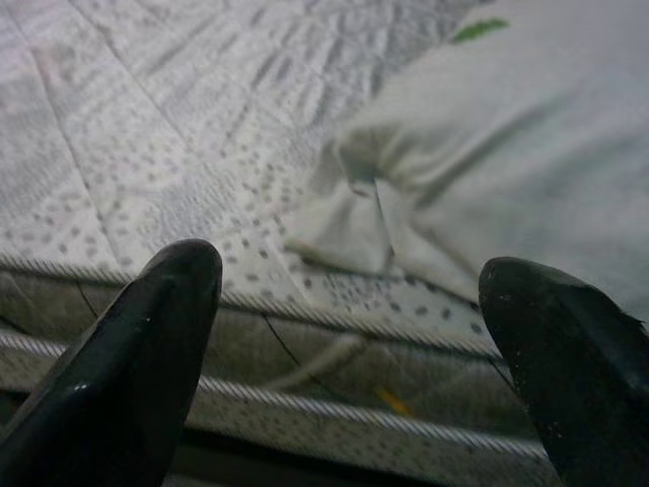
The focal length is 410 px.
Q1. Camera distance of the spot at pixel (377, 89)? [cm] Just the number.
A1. 49.1

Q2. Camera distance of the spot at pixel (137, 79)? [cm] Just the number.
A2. 50.6

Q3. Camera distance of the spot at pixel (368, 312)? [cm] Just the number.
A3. 27.6

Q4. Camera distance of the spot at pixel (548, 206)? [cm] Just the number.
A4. 21.0

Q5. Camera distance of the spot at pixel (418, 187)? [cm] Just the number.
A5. 25.7

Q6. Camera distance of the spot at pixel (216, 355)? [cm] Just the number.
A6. 29.1

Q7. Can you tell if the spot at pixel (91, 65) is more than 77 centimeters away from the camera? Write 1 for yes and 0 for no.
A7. 0

